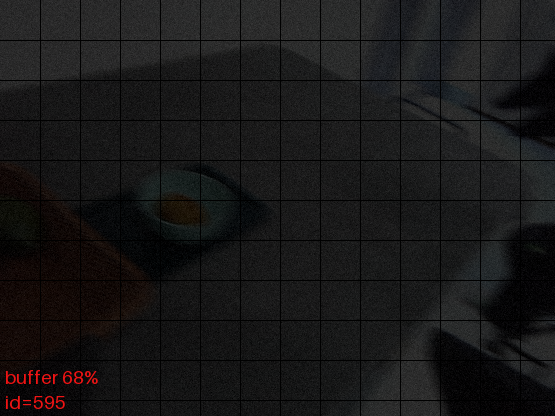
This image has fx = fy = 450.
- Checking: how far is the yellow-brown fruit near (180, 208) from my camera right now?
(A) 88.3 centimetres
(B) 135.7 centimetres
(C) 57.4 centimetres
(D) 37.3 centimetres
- C
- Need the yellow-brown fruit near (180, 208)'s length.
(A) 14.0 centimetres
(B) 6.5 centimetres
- B
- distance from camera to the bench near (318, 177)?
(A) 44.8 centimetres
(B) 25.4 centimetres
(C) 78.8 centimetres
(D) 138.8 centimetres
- C
